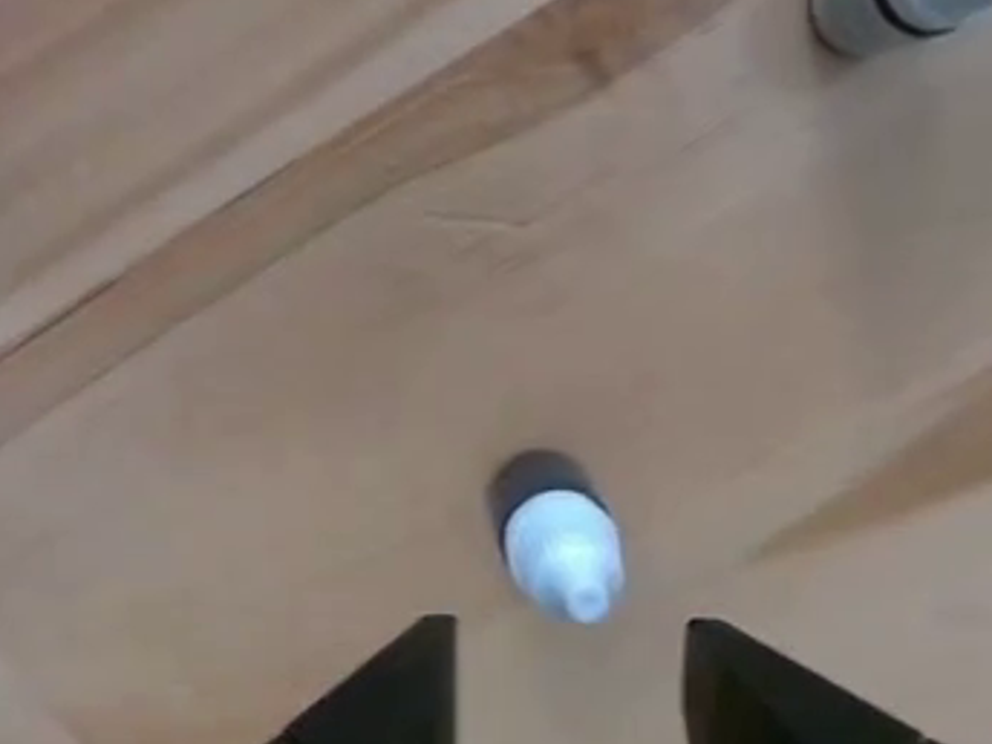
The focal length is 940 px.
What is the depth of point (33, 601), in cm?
17.9
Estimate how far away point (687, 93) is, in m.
0.161
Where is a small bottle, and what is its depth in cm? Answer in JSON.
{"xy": [560, 537], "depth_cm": 14.2}
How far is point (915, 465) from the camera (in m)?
0.189
